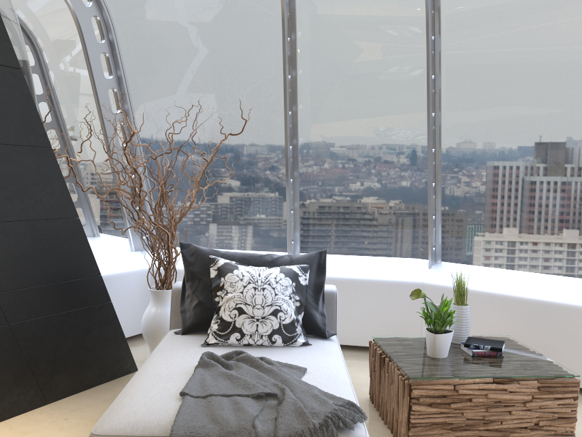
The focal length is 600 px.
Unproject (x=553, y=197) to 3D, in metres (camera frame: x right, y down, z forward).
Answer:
(2.00, -0.16, 4.57)

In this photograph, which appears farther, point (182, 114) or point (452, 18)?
point (182, 114)

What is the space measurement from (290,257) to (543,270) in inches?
85.5

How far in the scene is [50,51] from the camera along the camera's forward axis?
15.7 ft

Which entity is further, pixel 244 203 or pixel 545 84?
pixel 244 203

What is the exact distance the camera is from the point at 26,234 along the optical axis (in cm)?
358

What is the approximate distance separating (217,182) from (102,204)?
1.03 metres

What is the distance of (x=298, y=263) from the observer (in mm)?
4004

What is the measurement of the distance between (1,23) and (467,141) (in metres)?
3.42

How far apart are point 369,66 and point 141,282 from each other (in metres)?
2.69

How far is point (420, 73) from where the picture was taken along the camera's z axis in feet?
16.2

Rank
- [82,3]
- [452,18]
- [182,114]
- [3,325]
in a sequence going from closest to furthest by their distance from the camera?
1. [3,325]
2. [452,18]
3. [82,3]
4. [182,114]

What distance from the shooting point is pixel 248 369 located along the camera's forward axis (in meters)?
2.95

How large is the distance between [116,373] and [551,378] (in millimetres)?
2852

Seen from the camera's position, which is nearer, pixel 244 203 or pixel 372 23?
pixel 372 23

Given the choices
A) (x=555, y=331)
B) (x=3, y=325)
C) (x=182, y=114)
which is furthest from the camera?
(x=182, y=114)

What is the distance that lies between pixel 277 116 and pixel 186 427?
3353 millimetres

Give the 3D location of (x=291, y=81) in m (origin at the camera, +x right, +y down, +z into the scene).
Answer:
(0.01, -1.15, 5.11)

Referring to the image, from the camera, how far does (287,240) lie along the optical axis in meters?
5.33

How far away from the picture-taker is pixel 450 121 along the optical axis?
494cm

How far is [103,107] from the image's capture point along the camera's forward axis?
17.2 feet

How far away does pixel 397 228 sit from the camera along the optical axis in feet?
17.8

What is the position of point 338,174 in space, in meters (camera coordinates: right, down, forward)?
(0.42, -0.39, 5.34)
